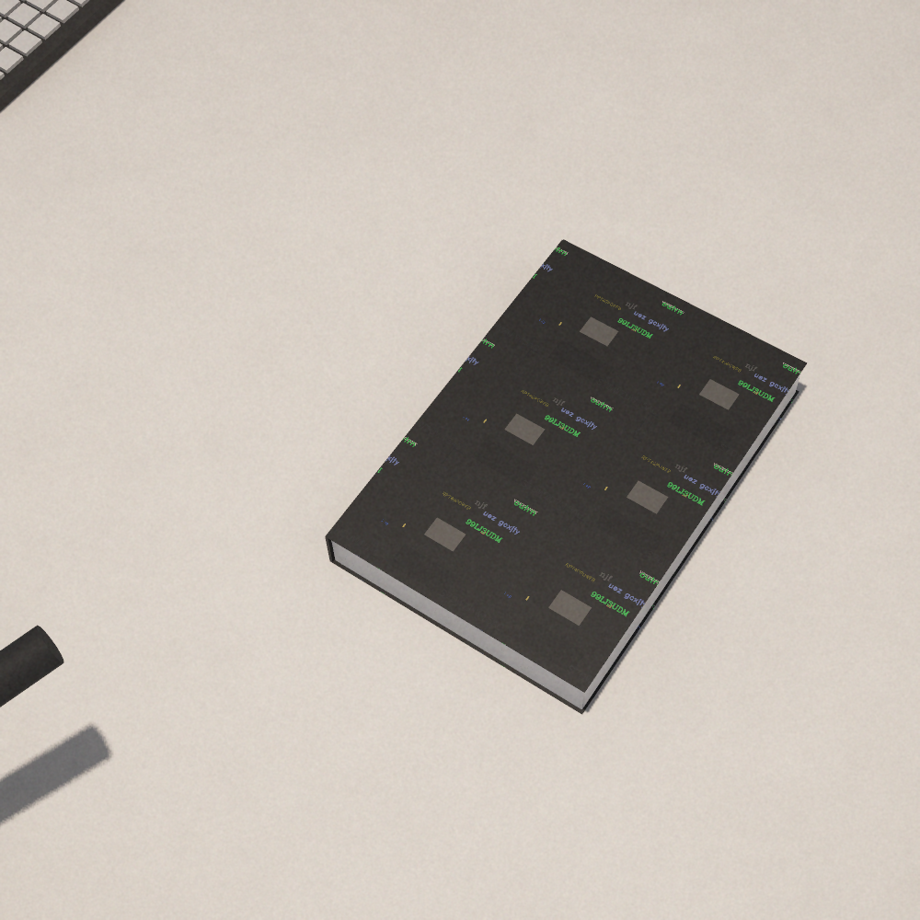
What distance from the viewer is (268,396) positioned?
39.54 inches

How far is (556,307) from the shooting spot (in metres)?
0.994

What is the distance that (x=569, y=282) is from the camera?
1003 millimetres

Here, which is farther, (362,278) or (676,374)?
(362,278)

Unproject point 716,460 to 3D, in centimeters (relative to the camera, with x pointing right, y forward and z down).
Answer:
(14.6, 93.7, 0.0)

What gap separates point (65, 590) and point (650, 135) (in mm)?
487

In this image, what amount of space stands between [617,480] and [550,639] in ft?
0.349

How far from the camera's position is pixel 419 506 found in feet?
3.039

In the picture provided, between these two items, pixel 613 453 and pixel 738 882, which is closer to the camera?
pixel 738 882

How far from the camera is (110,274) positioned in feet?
3.459

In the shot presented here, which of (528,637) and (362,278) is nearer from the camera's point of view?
(528,637)

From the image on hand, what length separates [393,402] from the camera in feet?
3.280

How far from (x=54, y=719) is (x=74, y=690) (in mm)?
19

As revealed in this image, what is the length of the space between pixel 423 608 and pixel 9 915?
0.271m

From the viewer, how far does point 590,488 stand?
93.0 centimetres

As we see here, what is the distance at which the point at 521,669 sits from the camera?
0.903 metres

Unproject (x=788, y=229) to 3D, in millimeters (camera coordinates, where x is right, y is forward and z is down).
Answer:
(212, 1060, -149)
